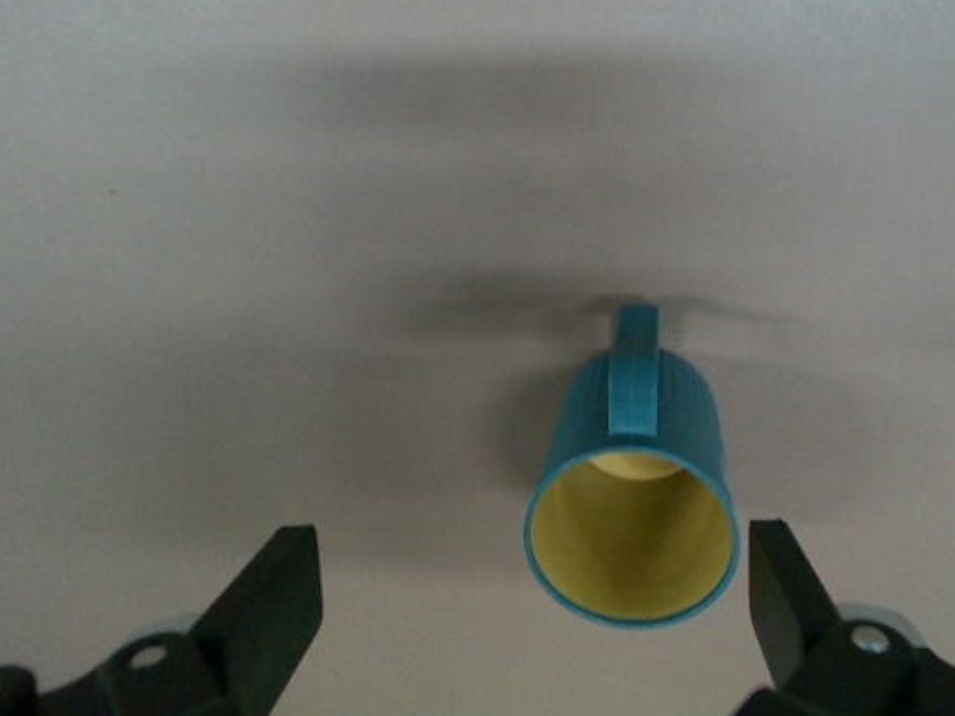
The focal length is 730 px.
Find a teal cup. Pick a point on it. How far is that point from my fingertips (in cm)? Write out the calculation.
Where the fingertips would meet: at (538, 532), depth ≈ 16.4 cm
Teal cup: at (630, 526), depth ≈ 34.4 cm
Forward = object depth - fingertip depth = 34.4 - 16.4 = 18.0 cm
Right of the fingertips ≈ 3.1 cm
Down from the fingertips ≈ 6.3 cm
Straight-line distance = sqrt(forward^2 + right^2 + down^2) = sqrt(18.0^2 + 3.1^2 + 6.3^2) = 19.3 cm
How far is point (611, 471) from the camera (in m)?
0.374
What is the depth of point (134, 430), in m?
0.403
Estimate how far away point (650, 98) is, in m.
0.315
